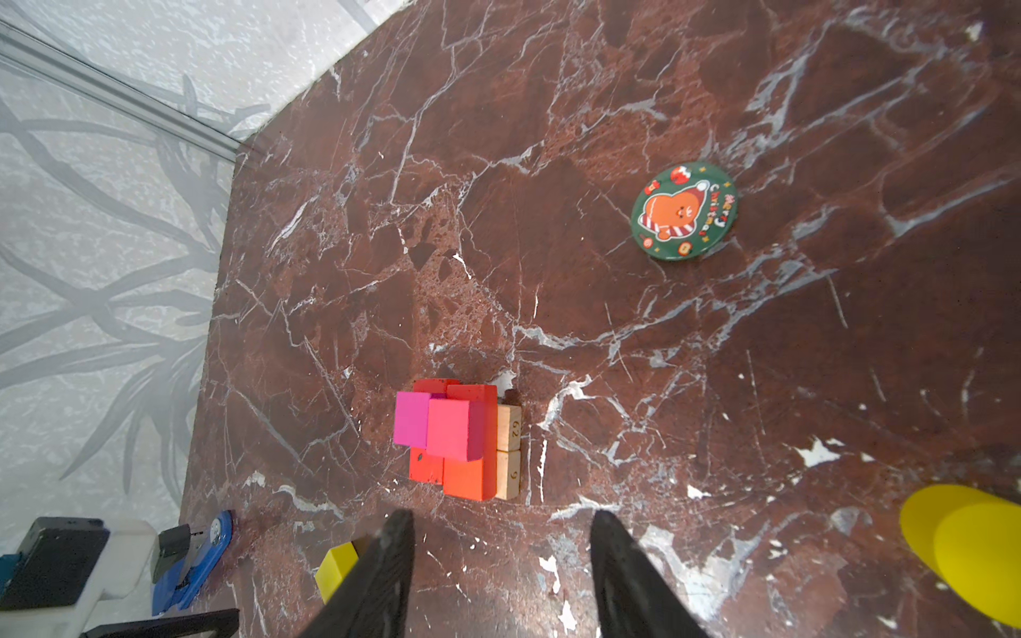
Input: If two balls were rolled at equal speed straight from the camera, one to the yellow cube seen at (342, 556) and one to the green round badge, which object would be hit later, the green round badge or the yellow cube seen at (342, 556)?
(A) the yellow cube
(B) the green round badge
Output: A
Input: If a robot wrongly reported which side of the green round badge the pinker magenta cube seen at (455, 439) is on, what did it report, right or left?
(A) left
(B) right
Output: B
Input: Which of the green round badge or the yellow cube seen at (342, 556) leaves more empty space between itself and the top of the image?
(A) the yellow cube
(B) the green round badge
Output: A
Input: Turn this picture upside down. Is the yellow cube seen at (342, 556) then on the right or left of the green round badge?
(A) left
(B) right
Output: B
